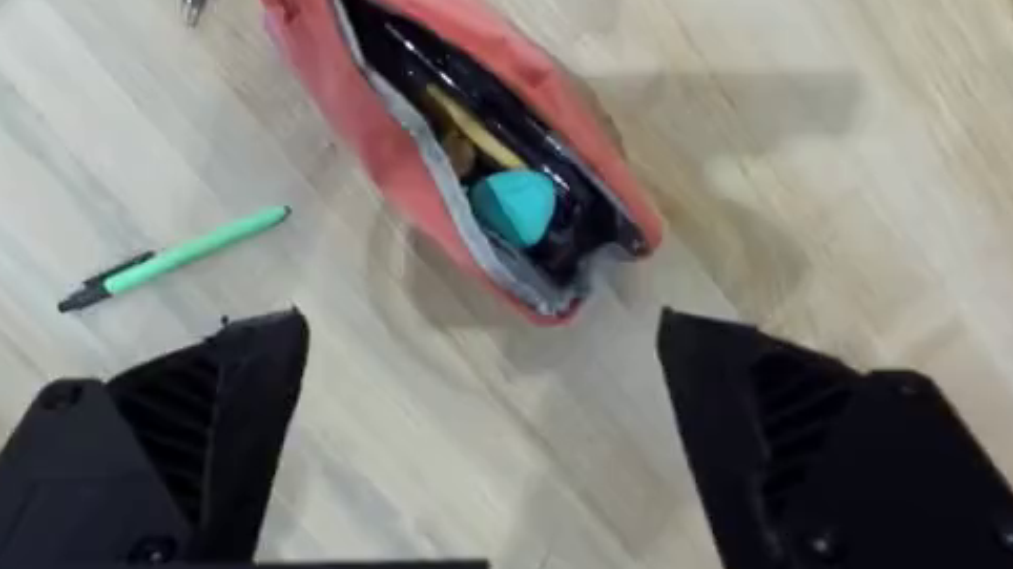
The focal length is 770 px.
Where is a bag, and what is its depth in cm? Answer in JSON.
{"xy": [457, 110], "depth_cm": 37.6}
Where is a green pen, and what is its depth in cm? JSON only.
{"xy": [139, 269], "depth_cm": 42.8}
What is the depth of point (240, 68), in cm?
40.7
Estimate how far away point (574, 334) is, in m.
0.430
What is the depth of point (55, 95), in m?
0.417
